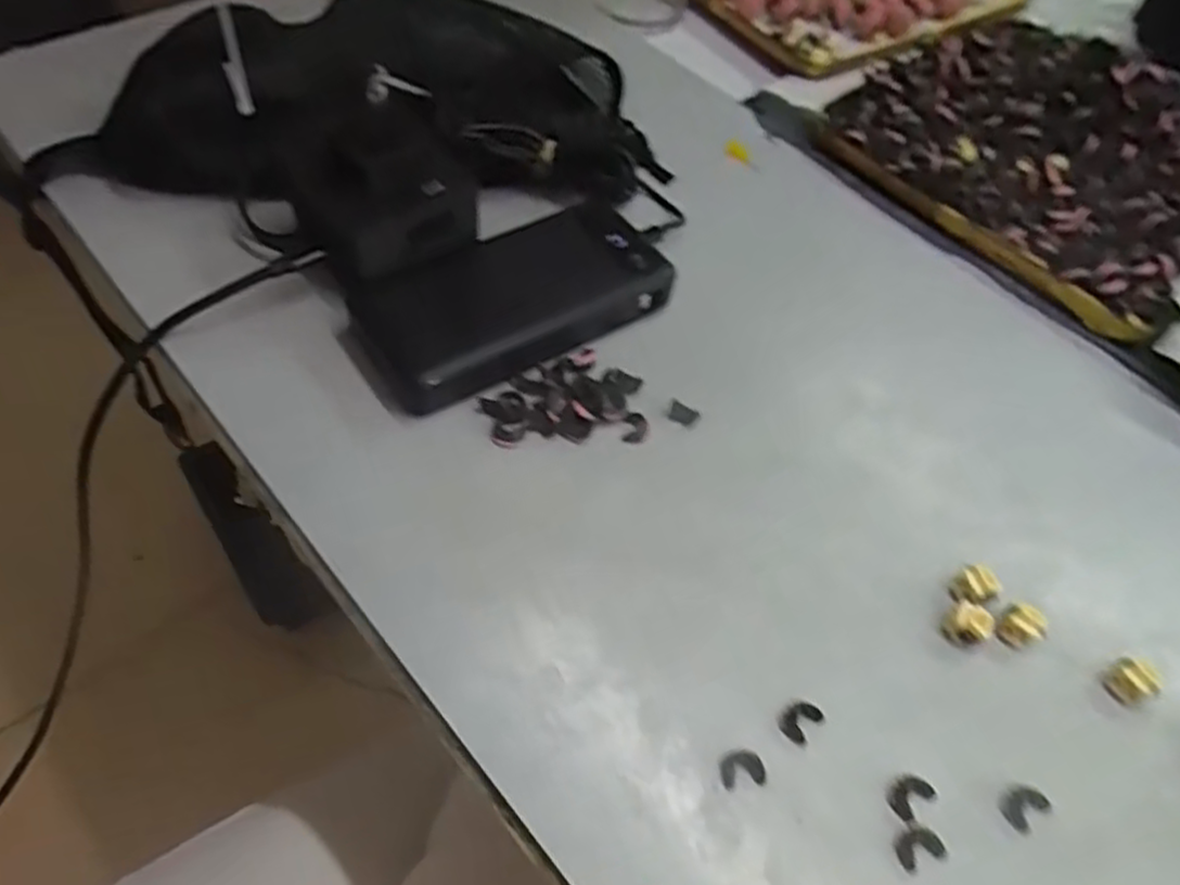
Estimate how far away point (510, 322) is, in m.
0.391
